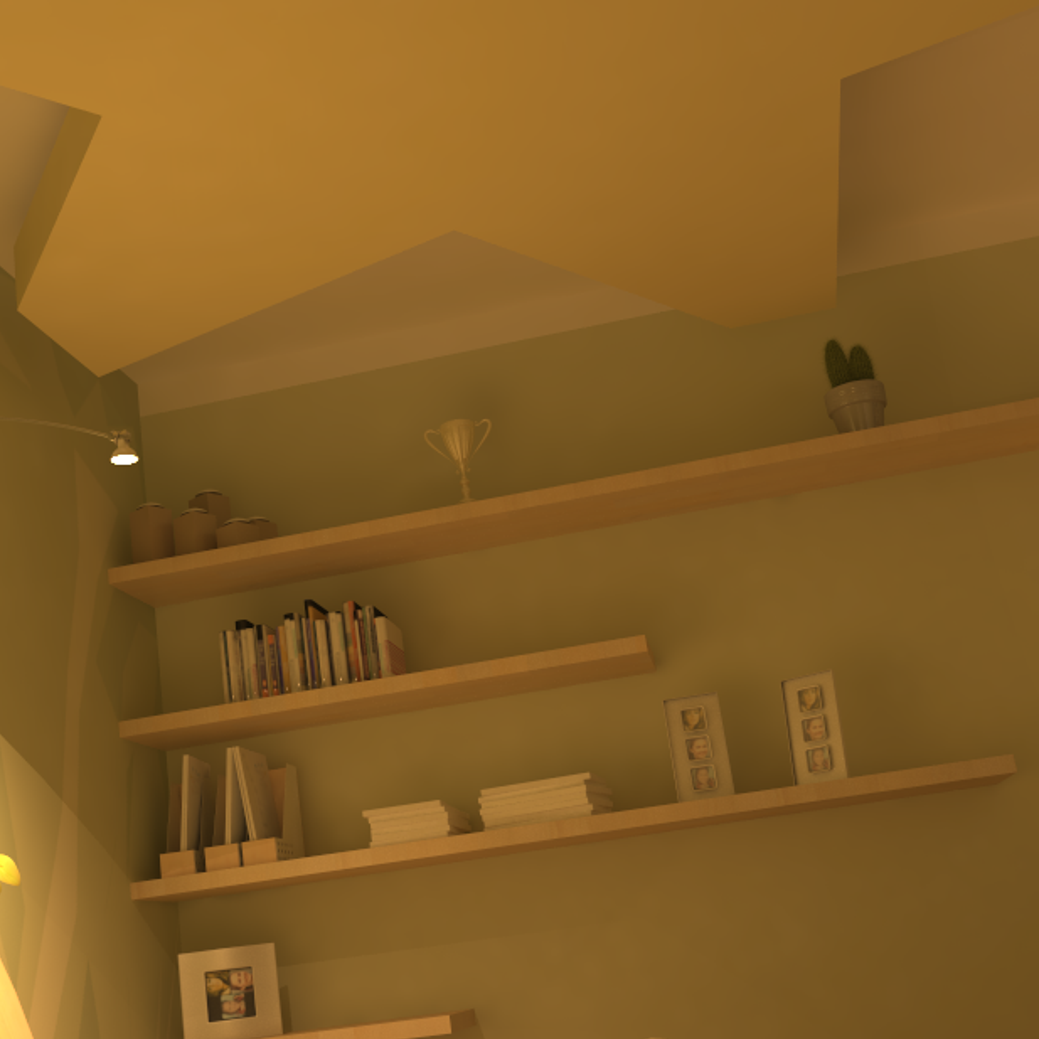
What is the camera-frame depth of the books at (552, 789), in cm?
364.8
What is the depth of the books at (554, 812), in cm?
361.5
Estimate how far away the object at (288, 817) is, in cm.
375.8
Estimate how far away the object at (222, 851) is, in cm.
377.4
